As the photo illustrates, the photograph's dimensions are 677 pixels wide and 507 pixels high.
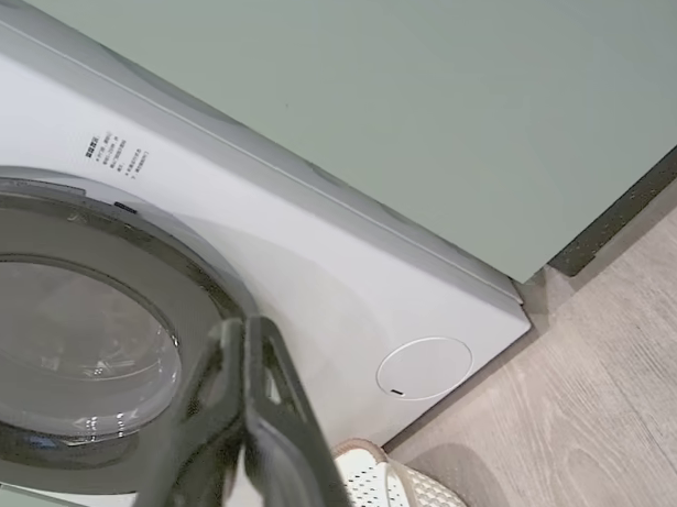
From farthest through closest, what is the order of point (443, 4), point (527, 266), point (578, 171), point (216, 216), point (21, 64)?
point (527, 266) > point (578, 171) > point (216, 216) > point (443, 4) > point (21, 64)

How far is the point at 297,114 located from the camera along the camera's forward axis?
43.5 centimetres

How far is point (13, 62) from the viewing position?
358 millimetres

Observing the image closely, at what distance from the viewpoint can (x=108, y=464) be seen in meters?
0.630

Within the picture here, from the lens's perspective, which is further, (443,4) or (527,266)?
(527,266)

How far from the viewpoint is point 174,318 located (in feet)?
1.673

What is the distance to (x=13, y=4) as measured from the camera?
0.375 meters

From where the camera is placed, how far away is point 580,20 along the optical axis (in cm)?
43.8

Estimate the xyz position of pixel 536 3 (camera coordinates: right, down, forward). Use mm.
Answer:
(144, -185, 423)

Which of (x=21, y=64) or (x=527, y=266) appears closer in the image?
(x=21, y=64)

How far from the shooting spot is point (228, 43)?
39.1 centimetres

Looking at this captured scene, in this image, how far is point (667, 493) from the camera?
1.610ft

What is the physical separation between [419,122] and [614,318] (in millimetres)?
305

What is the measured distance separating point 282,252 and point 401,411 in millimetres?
305

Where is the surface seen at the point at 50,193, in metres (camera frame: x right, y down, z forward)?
(-0.234, -0.049, 0.403)

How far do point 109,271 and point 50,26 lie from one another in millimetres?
210

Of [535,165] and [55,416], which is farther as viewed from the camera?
[55,416]

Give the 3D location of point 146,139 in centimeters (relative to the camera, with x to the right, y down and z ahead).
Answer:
(-15.4, -9.2, 41.3)

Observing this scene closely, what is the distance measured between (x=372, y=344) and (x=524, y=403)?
18.0 centimetres

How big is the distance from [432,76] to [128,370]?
1.513 ft

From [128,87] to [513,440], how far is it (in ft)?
1.762

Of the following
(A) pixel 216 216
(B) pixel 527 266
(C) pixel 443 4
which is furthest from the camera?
(B) pixel 527 266

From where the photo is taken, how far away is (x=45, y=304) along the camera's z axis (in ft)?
1.700
